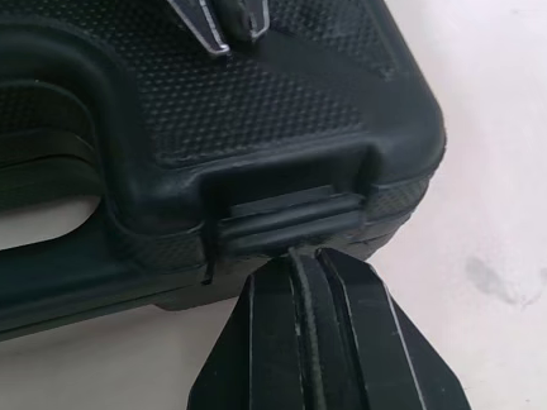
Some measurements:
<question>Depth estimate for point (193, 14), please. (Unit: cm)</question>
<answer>8.5</answer>
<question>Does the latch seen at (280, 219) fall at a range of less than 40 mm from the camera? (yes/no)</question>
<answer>no</answer>
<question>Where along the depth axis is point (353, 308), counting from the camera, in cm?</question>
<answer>7.0</answer>
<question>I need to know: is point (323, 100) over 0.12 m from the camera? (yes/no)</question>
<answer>no</answer>
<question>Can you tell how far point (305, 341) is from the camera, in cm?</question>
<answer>6.6</answer>
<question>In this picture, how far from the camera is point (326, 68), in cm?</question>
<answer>9.1</answer>
